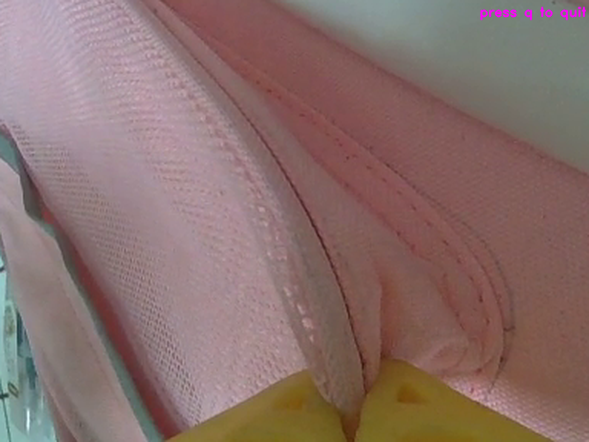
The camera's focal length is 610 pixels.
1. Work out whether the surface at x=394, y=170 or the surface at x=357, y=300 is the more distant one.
The surface at x=394, y=170, it's more distant.
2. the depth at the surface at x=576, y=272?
Looks like 9.1 cm.
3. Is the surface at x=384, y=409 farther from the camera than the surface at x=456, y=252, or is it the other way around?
The surface at x=456, y=252 sits farther back.
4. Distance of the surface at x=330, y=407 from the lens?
Depth: 7.9 cm.
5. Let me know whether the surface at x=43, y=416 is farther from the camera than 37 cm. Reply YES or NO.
YES.
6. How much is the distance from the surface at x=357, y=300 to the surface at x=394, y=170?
They're about 3.1 cm apart.
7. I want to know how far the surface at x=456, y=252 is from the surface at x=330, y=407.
It's about 3.6 cm.
